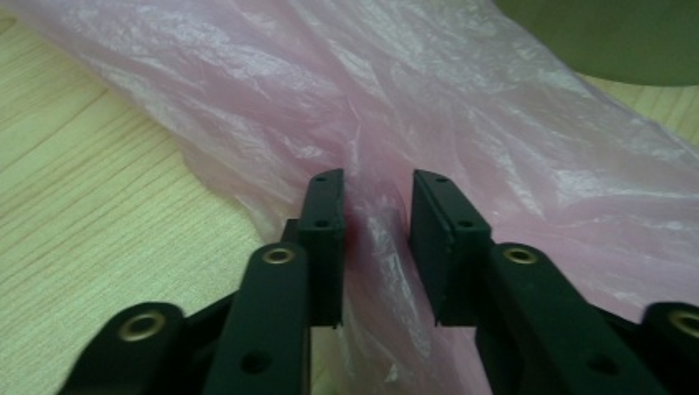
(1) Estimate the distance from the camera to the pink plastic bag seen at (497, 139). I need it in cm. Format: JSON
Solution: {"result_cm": 11.1}
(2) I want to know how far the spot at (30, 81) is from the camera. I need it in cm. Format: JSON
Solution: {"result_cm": 14.1}
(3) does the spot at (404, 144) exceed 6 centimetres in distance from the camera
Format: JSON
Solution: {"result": true}
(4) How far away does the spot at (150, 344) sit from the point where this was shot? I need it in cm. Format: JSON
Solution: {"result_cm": 5.4}
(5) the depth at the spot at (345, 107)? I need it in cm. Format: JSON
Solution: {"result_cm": 12.0}
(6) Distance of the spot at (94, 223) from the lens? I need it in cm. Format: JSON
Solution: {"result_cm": 11.3}
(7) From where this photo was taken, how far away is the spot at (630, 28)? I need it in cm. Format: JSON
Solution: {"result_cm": 12.5}
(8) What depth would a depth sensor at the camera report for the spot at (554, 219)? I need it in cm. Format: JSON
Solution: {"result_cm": 9.8}
